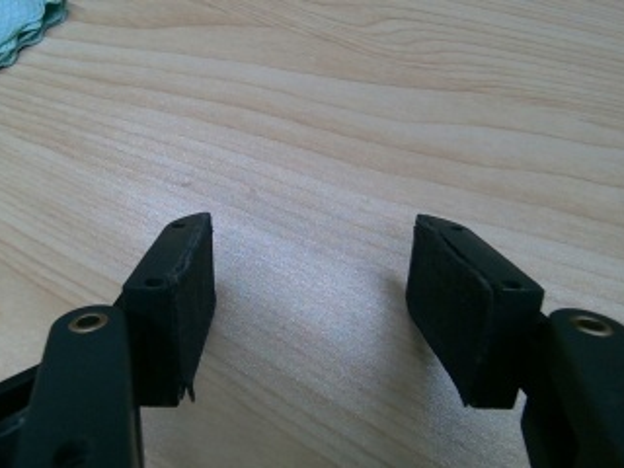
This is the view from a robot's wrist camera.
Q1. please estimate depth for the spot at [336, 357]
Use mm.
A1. 102 mm.

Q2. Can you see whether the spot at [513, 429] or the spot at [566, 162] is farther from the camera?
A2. The spot at [566, 162].

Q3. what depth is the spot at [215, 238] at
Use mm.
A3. 115 mm.

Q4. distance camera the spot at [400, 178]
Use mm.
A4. 129 mm.

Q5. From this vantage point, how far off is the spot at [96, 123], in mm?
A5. 132 mm.

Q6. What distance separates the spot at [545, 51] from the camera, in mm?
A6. 164 mm.

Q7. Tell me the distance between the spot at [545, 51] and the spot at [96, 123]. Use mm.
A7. 163 mm.

